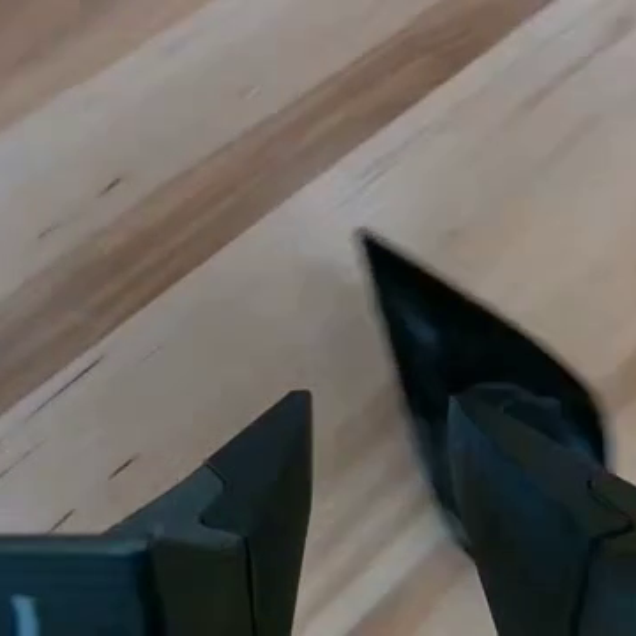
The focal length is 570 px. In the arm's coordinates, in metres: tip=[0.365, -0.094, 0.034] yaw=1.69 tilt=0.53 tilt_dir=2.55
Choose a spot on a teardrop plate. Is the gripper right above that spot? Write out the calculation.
Teardrop plate: at (476, 355)
Going straight down, the gripper lands at: (348, 412)
Offset right in the picture ≈ 0.022 m
Offset up in the picture ≈ 0.013 m
Picture right, in the arm's axes = (cos(yaw), sin(yaw)) = (cos(1.69), sin(1.69)) = (-0.119, 0.993)
Picture up, in the arm's axes = (-sin(yaw), cos(yaw)) = (-0.993, -0.119)
Move = offset right · picture right + offset up · picture up = 0.022 · (-0.119, 0.993) + 0.013 · (-0.993, -0.119) = (-0.016, 0.020) m
Target = tip + move = (0.365, -0.094) + (-0.016, 0.020) = (0.349, -0.074) m
Length of the move = √((-0.016)² + 0.020²) = 0.026 m
Lined up (within 0.02 m)? 0.026 ≥ 0.02, so no
